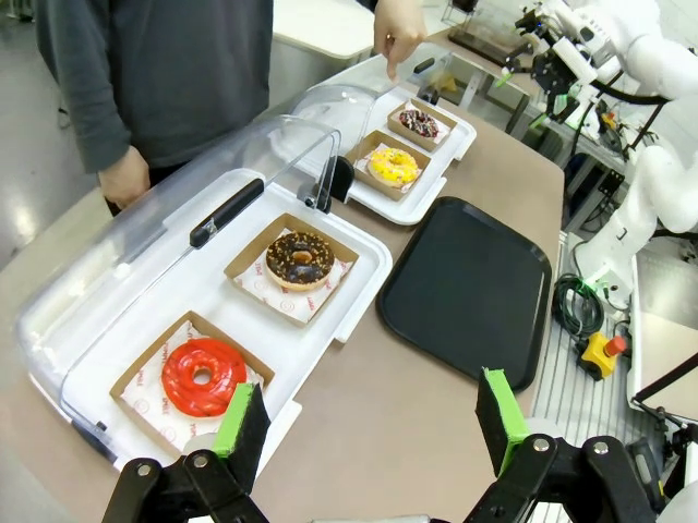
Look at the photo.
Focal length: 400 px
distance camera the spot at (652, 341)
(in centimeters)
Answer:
About 74.3 cm.
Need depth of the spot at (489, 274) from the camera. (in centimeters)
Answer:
About 65.0 cm.
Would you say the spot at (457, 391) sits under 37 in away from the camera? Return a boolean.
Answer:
True
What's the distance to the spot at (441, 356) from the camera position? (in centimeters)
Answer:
About 51.5 cm.
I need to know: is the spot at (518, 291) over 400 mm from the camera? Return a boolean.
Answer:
True
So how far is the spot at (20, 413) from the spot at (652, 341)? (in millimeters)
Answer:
About 1199 mm.
